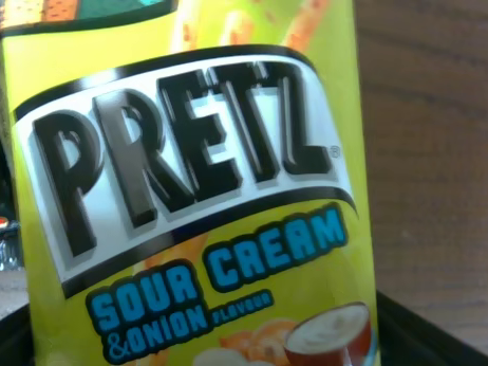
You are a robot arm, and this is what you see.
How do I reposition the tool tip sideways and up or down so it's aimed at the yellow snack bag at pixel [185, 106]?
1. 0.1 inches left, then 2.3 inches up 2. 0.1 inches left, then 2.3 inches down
1. 0.1 inches left, then 2.3 inches up

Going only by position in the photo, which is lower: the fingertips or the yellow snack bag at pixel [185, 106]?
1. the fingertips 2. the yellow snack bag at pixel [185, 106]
1. the fingertips

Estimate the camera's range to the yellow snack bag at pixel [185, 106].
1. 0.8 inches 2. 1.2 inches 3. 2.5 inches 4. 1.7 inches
3. 2.5 inches

